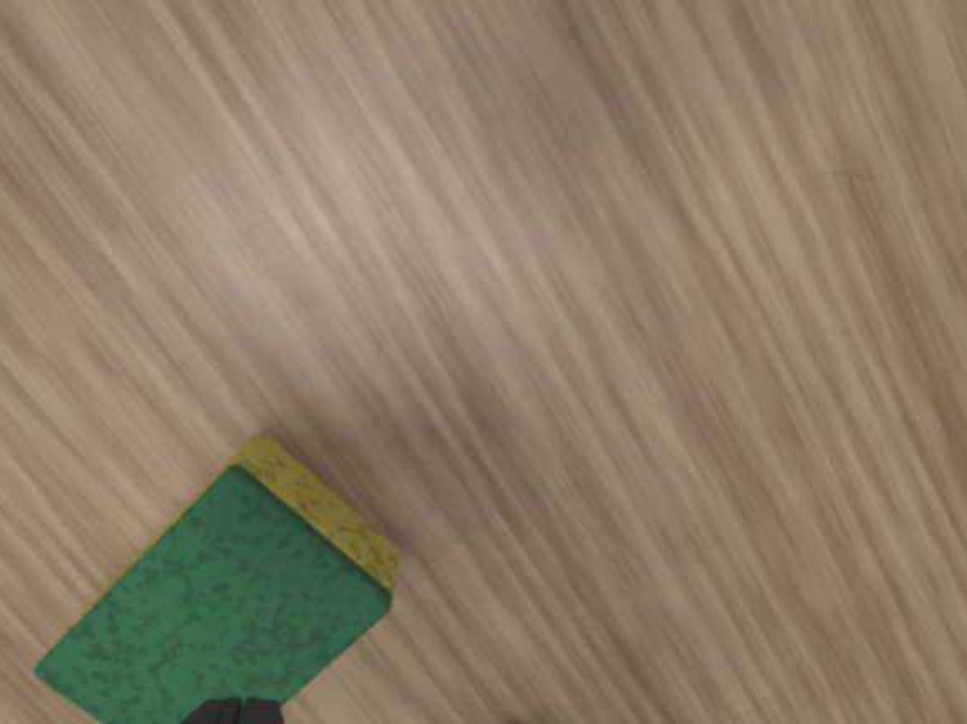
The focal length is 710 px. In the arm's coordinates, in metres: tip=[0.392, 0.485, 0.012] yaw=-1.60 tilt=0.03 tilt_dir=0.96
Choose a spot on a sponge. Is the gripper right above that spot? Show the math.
Sponge: pixel (227, 600)
Spot straight below the gripper: (338, 478)
Error right in the image ≈ -0.026 m
Error up in the image ≈ -0.023 m
Image right, in the arm's axes = (cos(yaw), sin(yaw)) = (cos(-1.60), sin(-1.60)) = (-0.029, -1.000)
Image up, in the arm's axes = (-sin(yaw), cos(yaw)) = (1.000, -0.029)
Move = error right × image right + error up × image up = -0.026 × (-0.029, -1.000) + (-0.023) × (1.000, -0.029) = (-0.022, 0.027) m
New position = tip + move = (0.392, 0.485) + (-0.022, 0.027) = (0.370, 0.512) m
Distance to move = √((-0.022)² + 0.027²) = 0.035 m
Lined up (within 0.02 m)? 0.035 ≥ 0.02, so no
